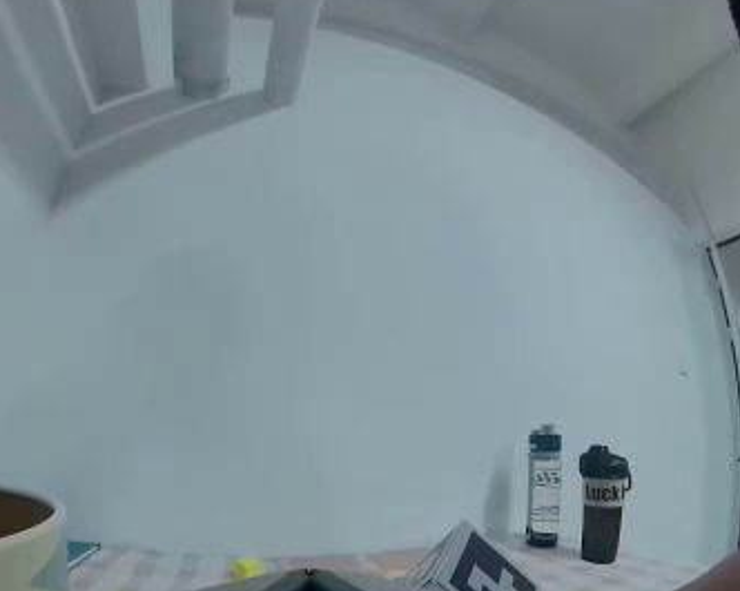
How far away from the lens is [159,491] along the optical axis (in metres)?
0.450

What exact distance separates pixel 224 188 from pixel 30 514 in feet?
2.520

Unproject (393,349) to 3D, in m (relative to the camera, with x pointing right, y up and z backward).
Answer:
(0.053, -0.115, -0.738)

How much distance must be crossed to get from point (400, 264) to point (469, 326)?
0.230 m

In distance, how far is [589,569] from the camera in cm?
41.8

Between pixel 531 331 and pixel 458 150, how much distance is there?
625 millimetres

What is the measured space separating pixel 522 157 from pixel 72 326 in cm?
150.6

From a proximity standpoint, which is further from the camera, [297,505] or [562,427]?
[562,427]

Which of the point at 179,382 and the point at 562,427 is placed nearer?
the point at 179,382

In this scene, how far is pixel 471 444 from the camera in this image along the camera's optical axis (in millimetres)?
716

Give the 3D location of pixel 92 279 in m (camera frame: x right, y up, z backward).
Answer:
(-0.557, 0.067, -0.567)

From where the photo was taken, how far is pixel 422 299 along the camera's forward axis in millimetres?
822

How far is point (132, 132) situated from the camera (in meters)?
0.751

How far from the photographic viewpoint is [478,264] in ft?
3.099

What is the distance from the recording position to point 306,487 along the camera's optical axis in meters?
0.548

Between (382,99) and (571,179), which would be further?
(571,179)

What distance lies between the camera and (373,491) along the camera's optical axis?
1.937ft

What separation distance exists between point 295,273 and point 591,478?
719 mm

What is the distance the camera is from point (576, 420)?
88.1 centimetres

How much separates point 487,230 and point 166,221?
0.848 meters

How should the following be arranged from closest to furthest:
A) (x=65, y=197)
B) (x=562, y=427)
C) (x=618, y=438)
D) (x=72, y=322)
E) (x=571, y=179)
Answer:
(x=72, y=322)
(x=65, y=197)
(x=562, y=427)
(x=618, y=438)
(x=571, y=179)

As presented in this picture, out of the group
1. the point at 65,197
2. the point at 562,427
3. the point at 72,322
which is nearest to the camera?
the point at 72,322

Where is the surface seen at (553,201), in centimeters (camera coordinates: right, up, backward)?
(68.2, 37.3, -124.9)
